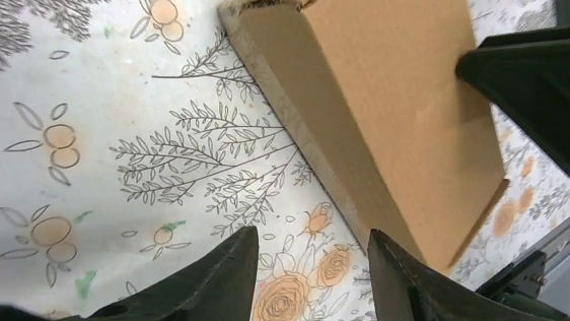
required lateral move for the box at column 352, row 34: right
the box camera depth (centimetres): 15
